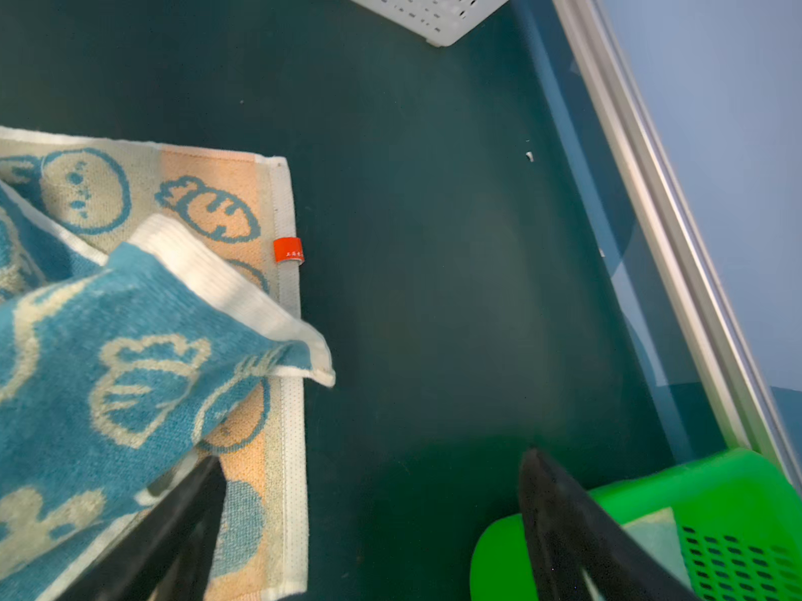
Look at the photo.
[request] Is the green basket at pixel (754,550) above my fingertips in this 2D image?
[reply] No
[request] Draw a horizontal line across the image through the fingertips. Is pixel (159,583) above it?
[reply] No
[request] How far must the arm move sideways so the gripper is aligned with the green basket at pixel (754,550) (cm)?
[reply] 30 centimetres to the right
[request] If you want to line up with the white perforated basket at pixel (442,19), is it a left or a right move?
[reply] Right
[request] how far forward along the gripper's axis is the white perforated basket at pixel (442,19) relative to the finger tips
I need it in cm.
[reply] 33 centimetres
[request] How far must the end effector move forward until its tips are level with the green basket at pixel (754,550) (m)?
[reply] 0.08 metres
